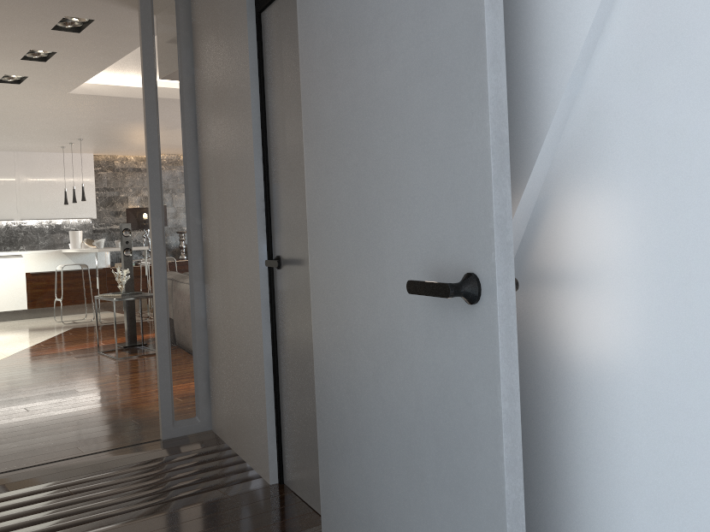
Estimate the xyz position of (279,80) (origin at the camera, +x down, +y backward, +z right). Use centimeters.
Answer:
(-75, -306, -30)

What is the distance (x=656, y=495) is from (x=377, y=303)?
0.76 metres

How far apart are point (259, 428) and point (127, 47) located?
342cm

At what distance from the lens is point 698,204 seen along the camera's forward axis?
1119mm

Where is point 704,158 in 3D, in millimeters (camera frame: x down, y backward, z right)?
(-162, -1102, 529)

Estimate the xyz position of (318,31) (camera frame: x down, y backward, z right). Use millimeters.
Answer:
(-629, -2009, -96)

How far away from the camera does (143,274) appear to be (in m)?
12.3

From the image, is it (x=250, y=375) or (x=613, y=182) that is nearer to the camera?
(x=613, y=182)

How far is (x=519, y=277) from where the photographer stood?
61.3 inches

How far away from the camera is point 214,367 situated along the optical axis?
4.18 metres

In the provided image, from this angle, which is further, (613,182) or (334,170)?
(334,170)

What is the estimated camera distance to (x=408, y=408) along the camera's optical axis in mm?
1668

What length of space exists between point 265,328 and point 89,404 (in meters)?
2.46

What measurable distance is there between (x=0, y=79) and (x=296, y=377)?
16.3ft

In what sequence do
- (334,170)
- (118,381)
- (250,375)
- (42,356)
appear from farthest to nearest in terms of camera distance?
(42,356) > (118,381) > (250,375) > (334,170)

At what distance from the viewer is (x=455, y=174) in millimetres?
1426

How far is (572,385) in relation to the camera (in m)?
1.42

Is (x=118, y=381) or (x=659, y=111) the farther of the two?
(x=118, y=381)

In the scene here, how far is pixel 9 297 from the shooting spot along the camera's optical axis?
11.3 m

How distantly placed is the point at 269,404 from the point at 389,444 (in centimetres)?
162

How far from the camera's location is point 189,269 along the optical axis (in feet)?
14.0

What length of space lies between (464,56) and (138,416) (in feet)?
12.9

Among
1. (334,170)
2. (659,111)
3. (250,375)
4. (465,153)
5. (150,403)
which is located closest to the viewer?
(659,111)
